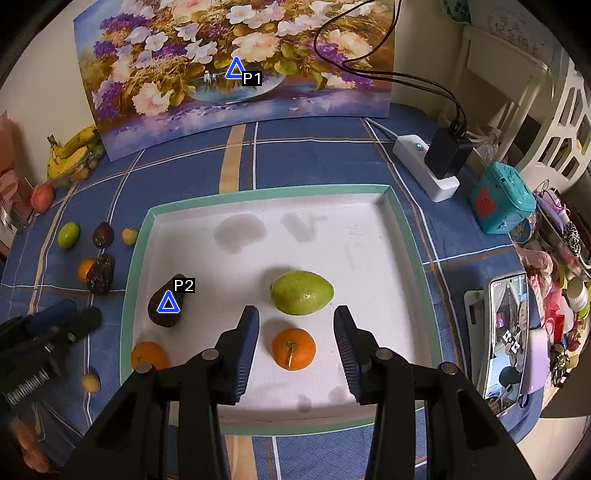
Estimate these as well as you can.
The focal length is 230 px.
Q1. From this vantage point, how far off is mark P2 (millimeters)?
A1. 182

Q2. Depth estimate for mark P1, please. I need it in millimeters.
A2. 268

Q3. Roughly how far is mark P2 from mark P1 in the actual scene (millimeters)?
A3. 359

